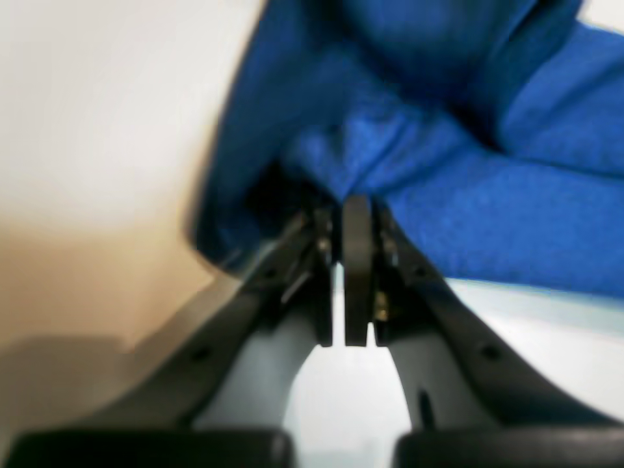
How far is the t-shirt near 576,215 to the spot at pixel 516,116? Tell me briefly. My estimate is 5.4 cm.
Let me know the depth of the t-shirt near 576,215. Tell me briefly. That's 15.0 cm.
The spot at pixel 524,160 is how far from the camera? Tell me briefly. Close to 15.4 cm.
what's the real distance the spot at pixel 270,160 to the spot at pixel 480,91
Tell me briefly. Roughly 9.9 cm in a straight line.
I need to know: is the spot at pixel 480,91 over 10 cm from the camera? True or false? True.
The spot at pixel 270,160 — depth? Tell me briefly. Approximately 14.9 cm.
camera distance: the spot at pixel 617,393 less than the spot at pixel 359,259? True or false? False.
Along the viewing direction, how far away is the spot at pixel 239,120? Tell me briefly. Looks like 15.9 cm.
